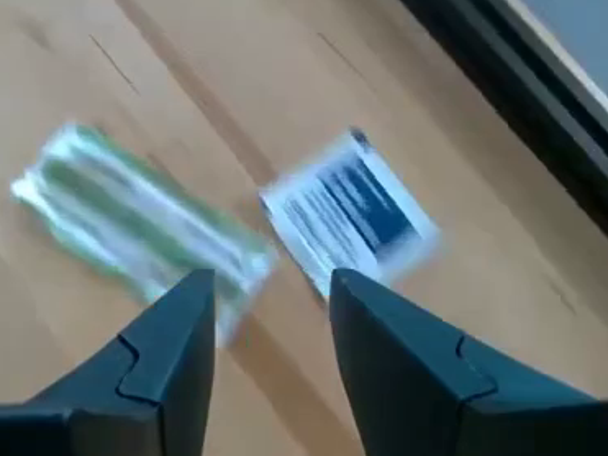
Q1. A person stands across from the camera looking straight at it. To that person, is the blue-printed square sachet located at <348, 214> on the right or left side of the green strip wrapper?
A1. left

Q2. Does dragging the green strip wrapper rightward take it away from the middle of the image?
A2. no

